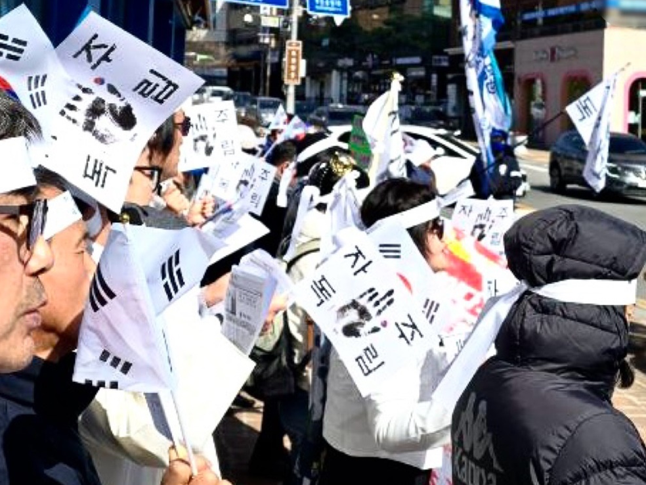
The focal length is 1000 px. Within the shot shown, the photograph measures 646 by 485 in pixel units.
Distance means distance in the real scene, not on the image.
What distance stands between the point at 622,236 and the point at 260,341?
251 cm

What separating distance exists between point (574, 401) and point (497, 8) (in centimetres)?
603

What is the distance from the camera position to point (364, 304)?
3096 millimetres

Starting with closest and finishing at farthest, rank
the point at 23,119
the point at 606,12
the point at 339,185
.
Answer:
the point at 606,12
the point at 23,119
the point at 339,185

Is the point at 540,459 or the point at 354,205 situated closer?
the point at 540,459

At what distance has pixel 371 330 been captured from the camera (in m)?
3.04

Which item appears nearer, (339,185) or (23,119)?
(23,119)

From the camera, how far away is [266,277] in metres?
3.42

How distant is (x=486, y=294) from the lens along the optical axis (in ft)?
13.2

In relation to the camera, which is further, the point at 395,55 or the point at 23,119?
the point at 395,55

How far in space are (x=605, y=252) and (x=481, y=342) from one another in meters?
0.48

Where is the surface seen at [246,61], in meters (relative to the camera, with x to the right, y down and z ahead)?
(-6.10, -14.45, 79.98)

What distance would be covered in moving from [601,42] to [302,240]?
33.1 feet

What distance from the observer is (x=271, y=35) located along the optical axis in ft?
203

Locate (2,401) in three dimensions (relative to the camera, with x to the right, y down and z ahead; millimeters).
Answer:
(-588, 292, 1865)

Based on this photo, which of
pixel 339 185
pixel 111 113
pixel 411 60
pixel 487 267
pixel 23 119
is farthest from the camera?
pixel 411 60

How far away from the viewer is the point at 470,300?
402 cm

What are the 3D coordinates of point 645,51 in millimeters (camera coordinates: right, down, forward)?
(427, -252, 1304)

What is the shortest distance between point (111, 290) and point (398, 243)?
1699 millimetres

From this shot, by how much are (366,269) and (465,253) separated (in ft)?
3.95

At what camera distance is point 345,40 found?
7697 centimetres

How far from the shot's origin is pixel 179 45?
18.4m

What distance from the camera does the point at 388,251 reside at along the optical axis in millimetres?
3309
